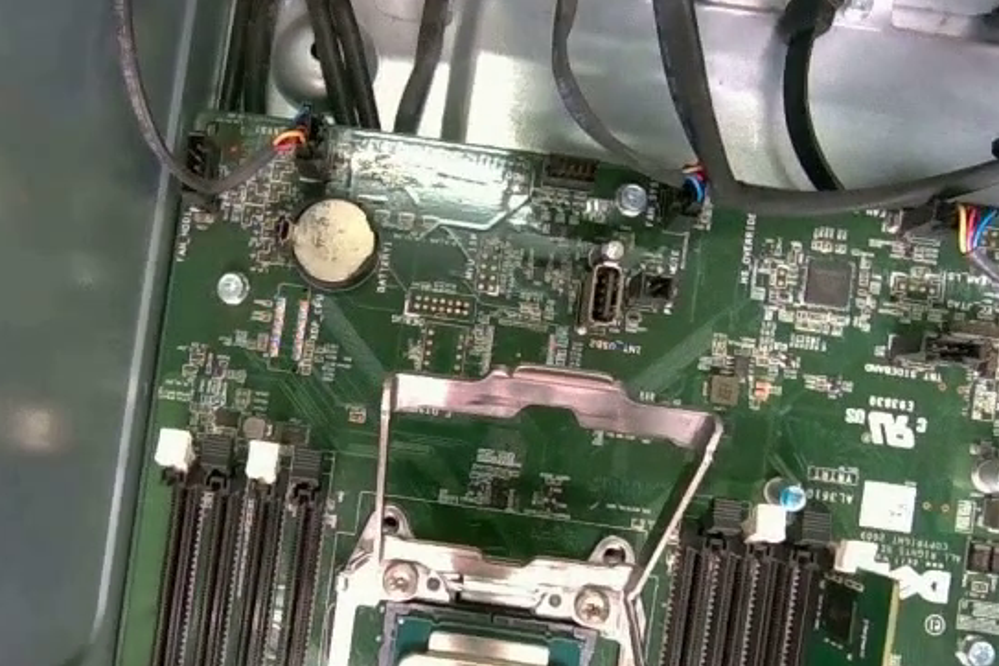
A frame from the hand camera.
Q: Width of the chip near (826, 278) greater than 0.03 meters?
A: No
